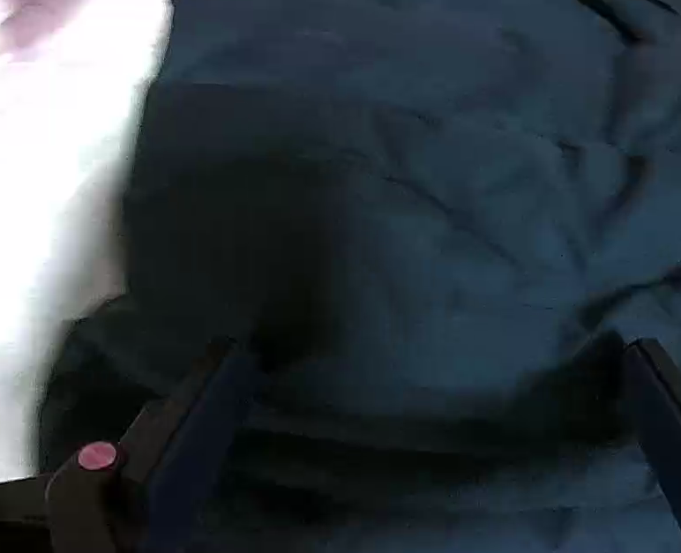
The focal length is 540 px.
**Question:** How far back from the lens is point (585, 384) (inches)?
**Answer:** 4.7 inches.

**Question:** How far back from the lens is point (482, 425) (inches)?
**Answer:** 4.9 inches.

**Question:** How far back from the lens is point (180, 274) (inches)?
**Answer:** 5.9 inches.

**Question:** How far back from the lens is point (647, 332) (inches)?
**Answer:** 4.6 inches.

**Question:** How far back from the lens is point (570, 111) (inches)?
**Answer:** 6.8 inches.

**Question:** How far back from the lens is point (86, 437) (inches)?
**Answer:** 5.7 inches.

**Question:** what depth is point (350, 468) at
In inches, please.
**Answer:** 5.1 inches.

